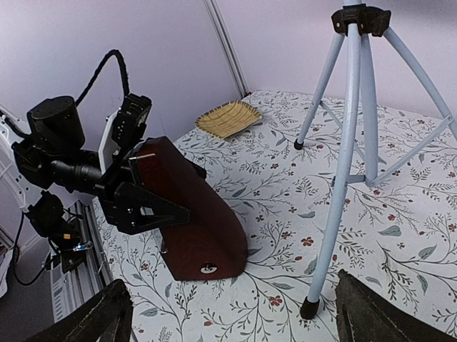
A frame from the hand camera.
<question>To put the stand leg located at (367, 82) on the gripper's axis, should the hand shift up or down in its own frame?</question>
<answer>up</answer>
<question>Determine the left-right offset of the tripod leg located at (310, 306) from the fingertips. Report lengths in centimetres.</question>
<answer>8.6 cm right</answer>
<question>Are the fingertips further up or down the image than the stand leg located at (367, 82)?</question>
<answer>down</answer>
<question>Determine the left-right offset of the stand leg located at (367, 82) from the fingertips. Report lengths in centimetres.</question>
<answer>15.1 cm right</answer>
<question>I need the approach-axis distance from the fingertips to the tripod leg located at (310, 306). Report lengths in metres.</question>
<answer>0.077 m</answer>
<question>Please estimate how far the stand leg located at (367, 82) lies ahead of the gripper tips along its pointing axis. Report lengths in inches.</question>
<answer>7.2 in</answer>
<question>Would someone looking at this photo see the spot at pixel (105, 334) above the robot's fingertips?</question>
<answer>no</answer>
